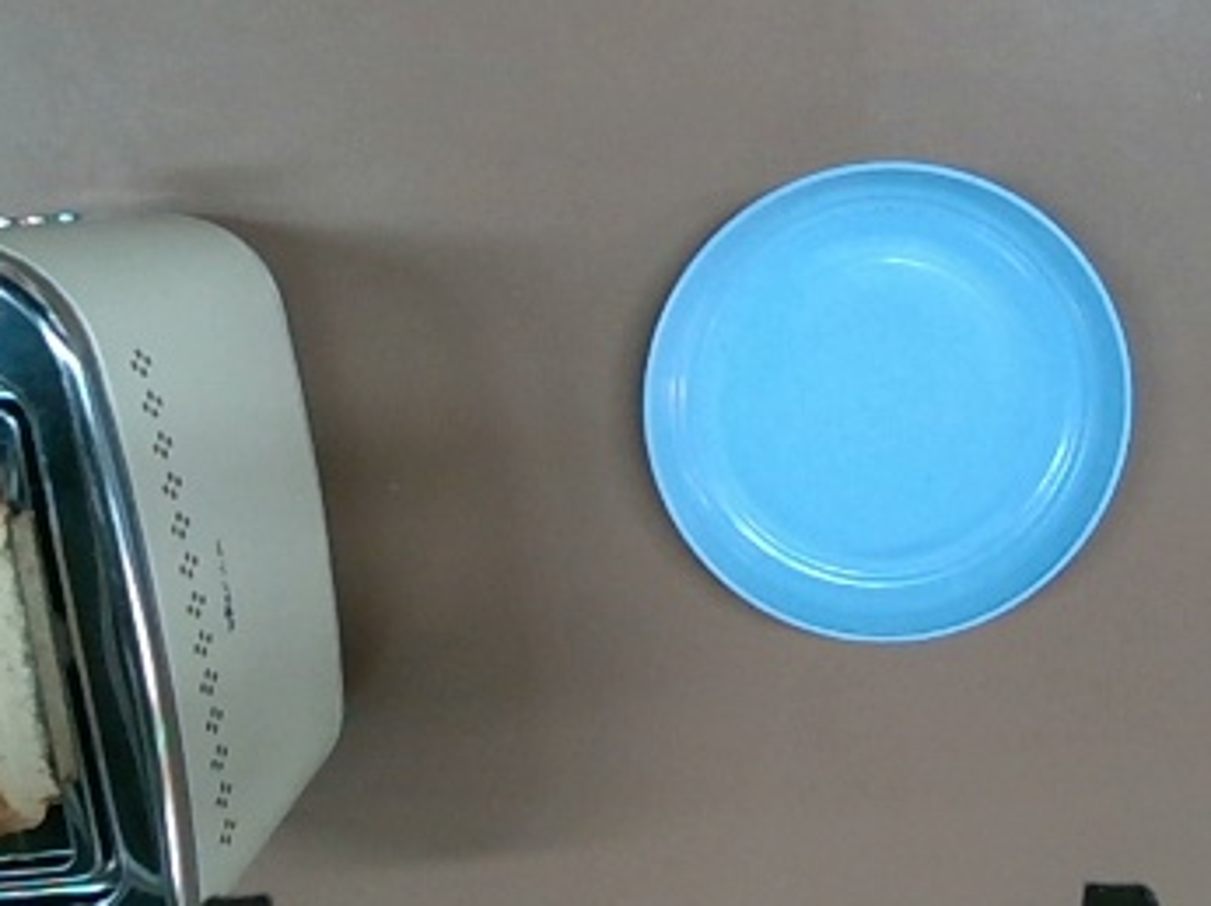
Which has the larger distance to the camera, the toaster or the blue plate?
=> the blue plate
Confirm or deny: the blue plate is wider than 100 millimeters.
=> yep
